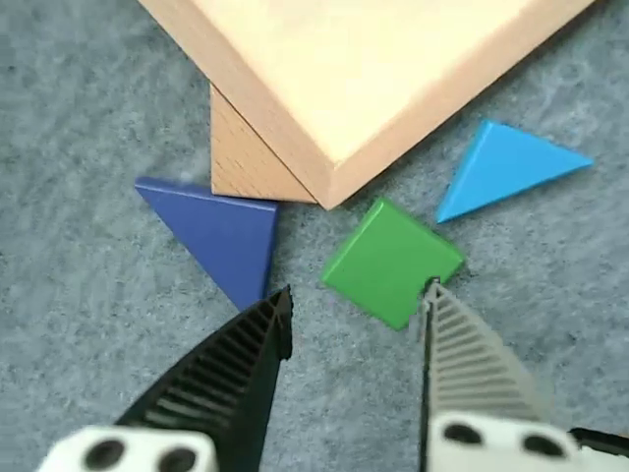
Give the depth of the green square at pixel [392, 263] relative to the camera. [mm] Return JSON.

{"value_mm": 143}

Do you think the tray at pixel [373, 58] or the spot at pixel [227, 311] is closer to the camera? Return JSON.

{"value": "tray at pixel [373, 58]"}

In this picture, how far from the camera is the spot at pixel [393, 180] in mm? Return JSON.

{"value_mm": 146}

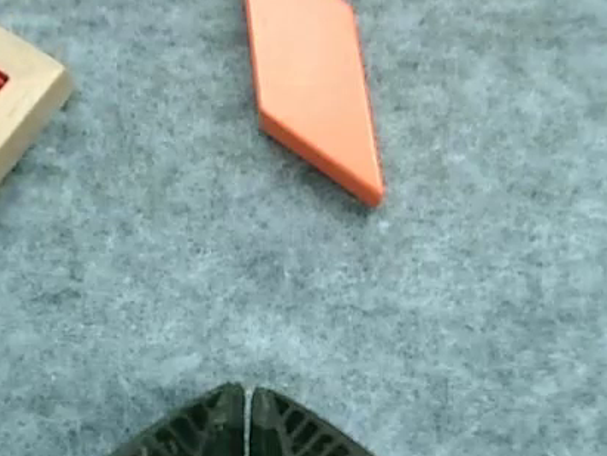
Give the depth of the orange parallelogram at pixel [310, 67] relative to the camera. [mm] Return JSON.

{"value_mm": 159}

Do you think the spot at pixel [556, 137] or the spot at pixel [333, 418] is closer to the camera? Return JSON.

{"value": "spot at pixel [333, 418]"}

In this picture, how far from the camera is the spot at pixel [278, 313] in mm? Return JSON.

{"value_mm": 147}

